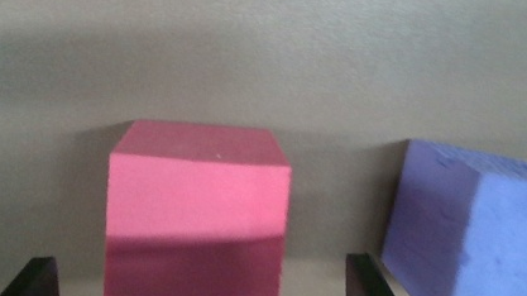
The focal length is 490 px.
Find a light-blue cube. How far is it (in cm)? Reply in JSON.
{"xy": [503, 246], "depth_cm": 16.8}
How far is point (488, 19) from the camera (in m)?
0.219
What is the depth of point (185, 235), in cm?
16.0
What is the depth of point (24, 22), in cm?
20.6
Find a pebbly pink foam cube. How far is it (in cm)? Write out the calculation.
Location: (197, 204)
Opposite edges: (106, 222), (285, 232)
Size in the image = √((285 - 106)² + (232 - 222)²) = 179 px
Real size ≈ 5.8 cm
Depth = focal length × real size / size in the image = 490 × 5.8 / 179 = 15.9 cm
